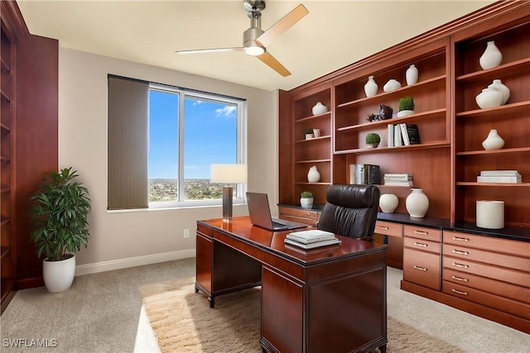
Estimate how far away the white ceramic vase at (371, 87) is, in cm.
354.1
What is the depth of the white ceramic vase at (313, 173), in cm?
446.5
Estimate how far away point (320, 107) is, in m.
4.309
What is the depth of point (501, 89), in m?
2.508
